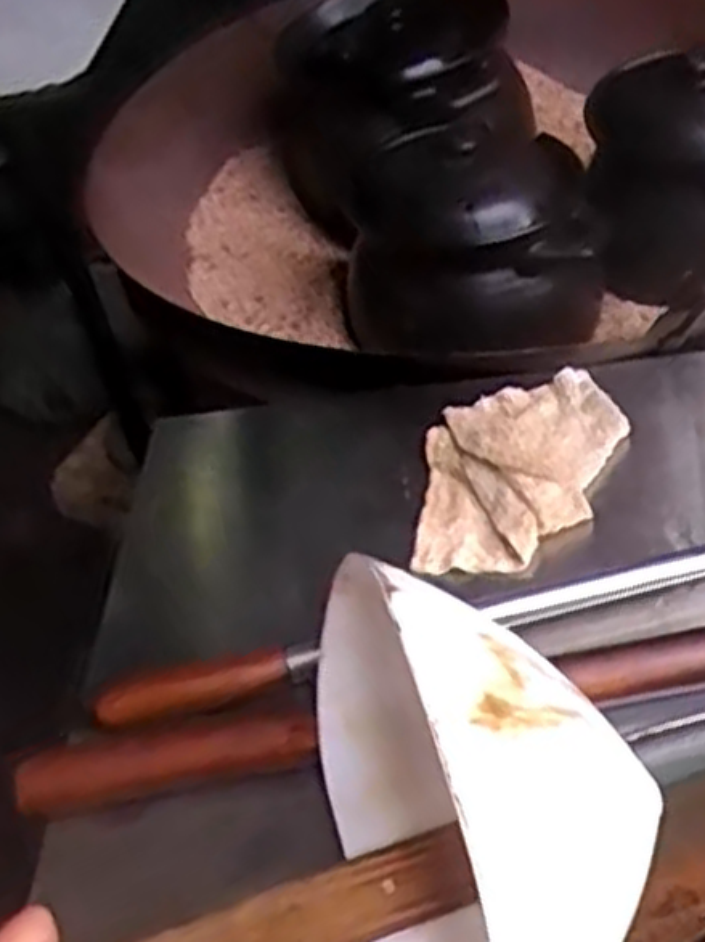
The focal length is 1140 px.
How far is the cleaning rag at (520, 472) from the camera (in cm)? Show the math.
Endpoints: (423, 444), (628, 444)
Physical size: about 14.0 cm
Apparent size = 628 - 423 = 205 px
Depth = focal length * physical size / apparent size = 1140 * 14.0 / 205 = 77.9 cm
